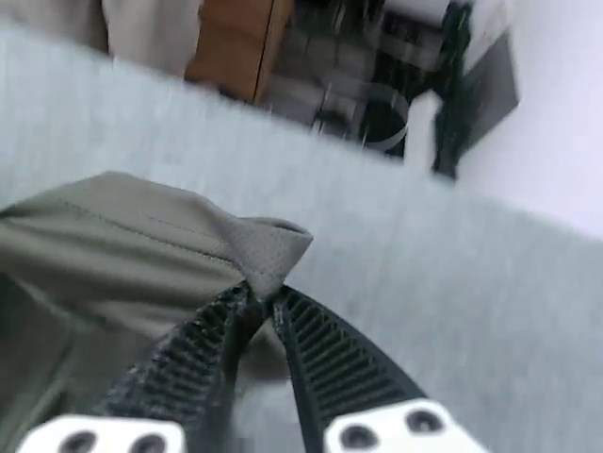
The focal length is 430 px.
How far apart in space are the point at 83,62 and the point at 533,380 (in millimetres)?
483

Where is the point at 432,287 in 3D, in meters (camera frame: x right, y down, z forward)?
(0.118, 0.057, 0.368)

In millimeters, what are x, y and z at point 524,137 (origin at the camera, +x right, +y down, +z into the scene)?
(424, -155, 798)

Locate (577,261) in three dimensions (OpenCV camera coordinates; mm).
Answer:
(264, 38, 404)

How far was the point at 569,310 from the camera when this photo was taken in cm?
38.0

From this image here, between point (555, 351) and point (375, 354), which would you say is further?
point (555, 351)

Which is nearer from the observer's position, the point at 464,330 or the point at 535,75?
the point at 464,330

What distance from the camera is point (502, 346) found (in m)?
0.36

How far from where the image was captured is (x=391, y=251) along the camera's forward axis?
1.235ft

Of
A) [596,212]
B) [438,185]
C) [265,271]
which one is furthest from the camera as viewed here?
[596,212]

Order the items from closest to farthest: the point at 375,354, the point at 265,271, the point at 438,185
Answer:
the point at 375,354, the point at 265,271, the point at 438,185

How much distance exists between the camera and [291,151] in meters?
0.40

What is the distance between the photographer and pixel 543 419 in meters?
0.34

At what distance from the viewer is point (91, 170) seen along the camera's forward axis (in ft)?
1.17

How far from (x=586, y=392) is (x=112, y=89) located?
486 millimetres

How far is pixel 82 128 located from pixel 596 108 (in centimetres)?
69.3

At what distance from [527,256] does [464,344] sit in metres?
0.11

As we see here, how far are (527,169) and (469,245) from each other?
462mm

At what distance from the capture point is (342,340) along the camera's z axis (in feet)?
0.35

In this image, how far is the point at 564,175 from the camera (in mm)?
670

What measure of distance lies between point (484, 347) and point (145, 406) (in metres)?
0.33

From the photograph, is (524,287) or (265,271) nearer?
(265,271)

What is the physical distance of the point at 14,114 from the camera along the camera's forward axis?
364mm
